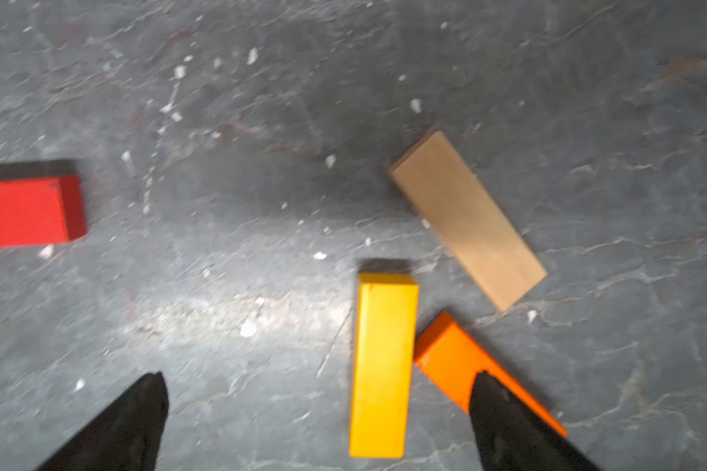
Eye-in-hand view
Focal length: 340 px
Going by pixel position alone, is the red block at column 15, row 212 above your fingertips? Yes.
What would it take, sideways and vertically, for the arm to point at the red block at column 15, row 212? Left: 14.9 centimeters, up: 1.1 centimeters.
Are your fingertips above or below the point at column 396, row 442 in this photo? Above.
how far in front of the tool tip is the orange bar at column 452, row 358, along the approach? 6.1 centimeters.
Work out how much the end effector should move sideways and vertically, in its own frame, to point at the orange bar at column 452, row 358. Right: 6.4 centimeters, down: 6.2 centimeters.
